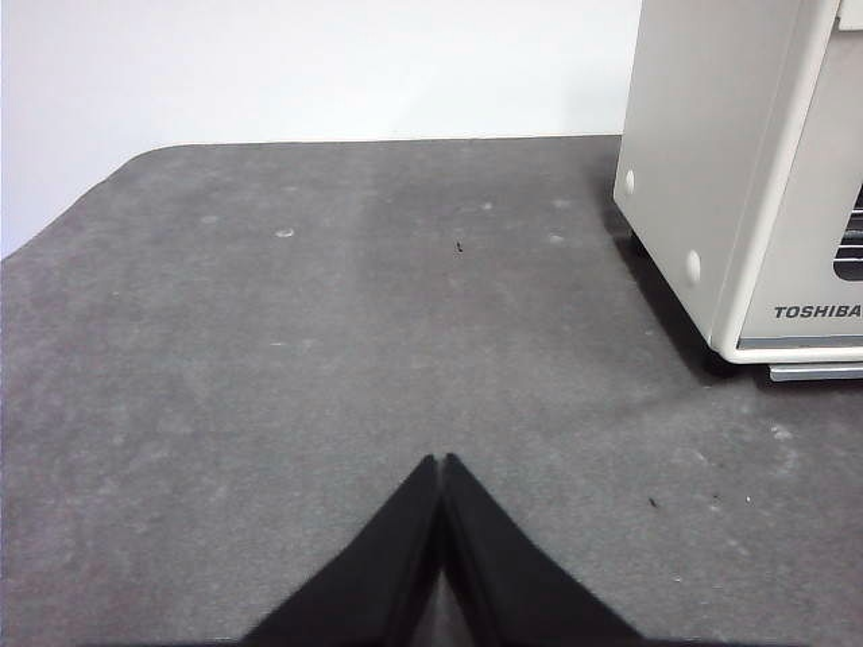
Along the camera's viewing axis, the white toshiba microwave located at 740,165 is 10.8 inches out.
